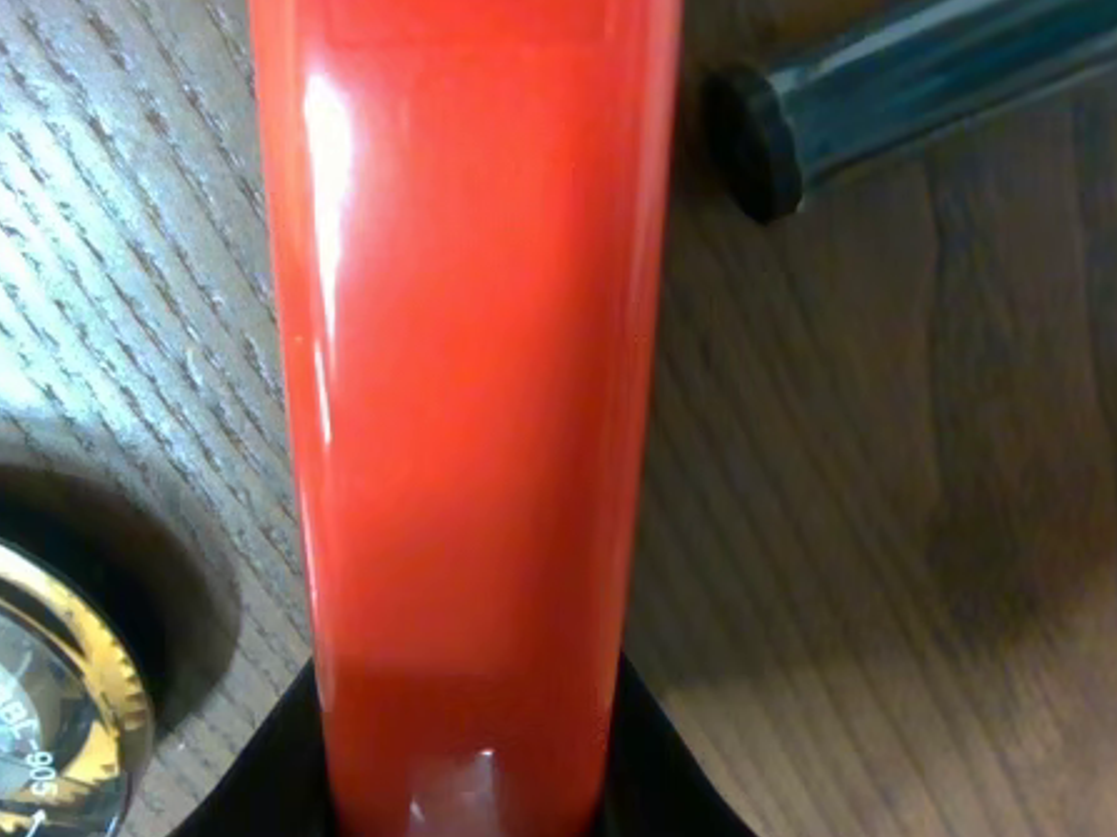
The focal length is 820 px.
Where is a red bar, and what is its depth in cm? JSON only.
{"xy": [471, 68], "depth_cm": 4.5}
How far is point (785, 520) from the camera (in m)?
0.093
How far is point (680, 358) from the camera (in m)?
0.085
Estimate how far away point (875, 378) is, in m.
0.088
